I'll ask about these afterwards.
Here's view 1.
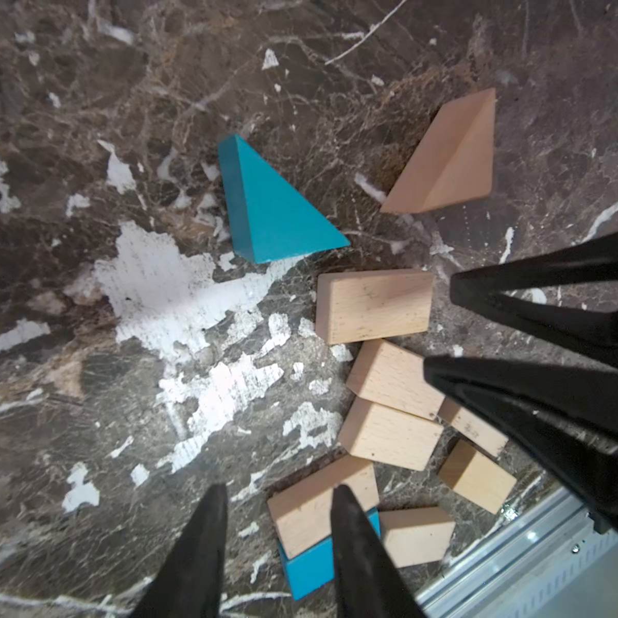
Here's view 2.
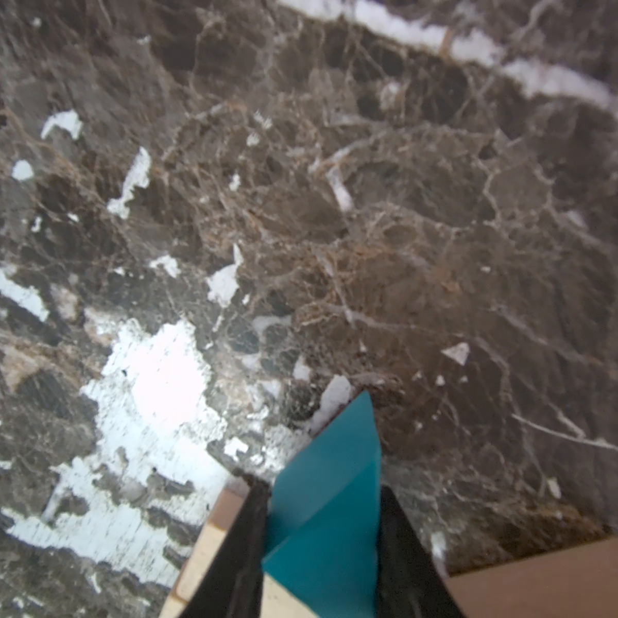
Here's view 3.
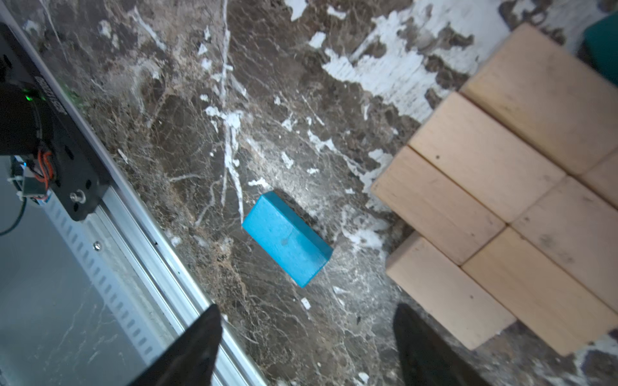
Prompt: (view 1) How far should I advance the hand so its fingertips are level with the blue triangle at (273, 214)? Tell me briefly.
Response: 5.9 centimeters forward.

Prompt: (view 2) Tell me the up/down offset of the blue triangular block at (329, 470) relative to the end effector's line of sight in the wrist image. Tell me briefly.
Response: Around 1.3 centimeters up, I think.

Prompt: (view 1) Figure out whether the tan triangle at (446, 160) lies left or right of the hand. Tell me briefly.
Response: Right, as far as I can tell.

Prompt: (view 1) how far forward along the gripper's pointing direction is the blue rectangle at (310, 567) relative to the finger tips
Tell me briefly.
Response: 4.9 centimeters along the approach axis.

